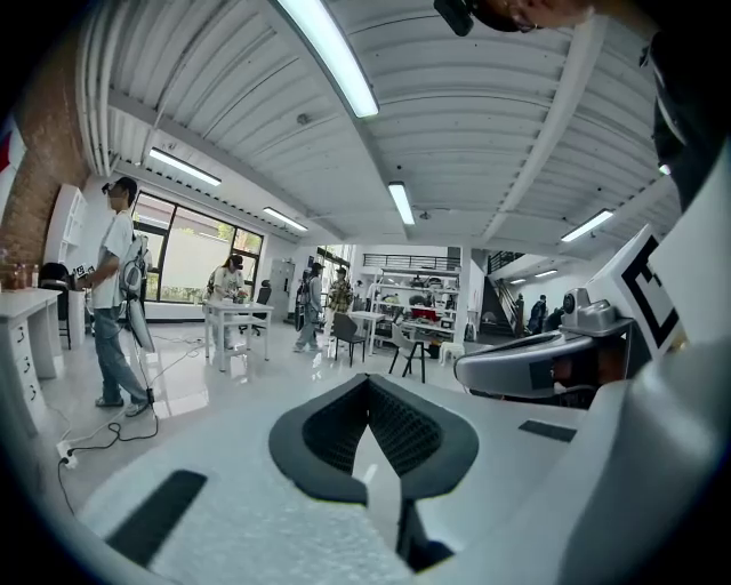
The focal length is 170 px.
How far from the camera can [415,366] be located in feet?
9.265

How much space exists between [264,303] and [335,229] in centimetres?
264.4

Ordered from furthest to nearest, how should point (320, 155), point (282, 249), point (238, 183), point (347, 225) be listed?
point (282, 249) > point (347, 225) > point (238, 183) > point (320, 155)

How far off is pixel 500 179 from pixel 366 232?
11.426 feet

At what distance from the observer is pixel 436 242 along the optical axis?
4203 mm

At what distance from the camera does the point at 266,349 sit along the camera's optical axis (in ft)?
7.405

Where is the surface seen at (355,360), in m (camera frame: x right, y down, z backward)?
(-0.171, 1.219, -2.878)

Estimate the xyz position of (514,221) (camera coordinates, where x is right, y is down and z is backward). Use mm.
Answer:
(3055, -1428, -2758)

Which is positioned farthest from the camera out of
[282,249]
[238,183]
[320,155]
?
[282,249]

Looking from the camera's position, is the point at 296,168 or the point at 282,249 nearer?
the point at 296,168

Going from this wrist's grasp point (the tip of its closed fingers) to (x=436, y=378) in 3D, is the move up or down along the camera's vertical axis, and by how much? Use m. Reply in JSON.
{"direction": "down", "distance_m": 1.291}

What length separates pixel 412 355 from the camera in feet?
6.597

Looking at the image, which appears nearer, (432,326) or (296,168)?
(296,168)

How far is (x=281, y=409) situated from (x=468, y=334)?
4.379 m

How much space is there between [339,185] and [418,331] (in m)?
3.652

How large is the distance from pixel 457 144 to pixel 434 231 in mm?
2655

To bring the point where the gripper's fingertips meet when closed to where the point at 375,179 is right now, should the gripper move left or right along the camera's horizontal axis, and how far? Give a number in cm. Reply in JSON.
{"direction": "right", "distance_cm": 14.1}

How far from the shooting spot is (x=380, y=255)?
18.937 ft

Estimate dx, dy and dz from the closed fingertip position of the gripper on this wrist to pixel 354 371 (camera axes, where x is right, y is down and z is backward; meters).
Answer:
(-0.169, 1.148, -2.293)

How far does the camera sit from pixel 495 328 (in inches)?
198.13

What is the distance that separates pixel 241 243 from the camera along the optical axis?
4234mm

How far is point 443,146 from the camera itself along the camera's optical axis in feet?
5.129

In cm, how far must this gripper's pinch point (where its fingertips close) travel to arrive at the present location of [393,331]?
225.2

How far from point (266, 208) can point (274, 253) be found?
2325 millimetres

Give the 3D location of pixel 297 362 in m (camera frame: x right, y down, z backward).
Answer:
(-1.021, 1.087, -2.386)

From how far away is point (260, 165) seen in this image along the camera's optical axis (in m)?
2.082

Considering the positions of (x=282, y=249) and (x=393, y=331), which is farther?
(x=282, y=249)
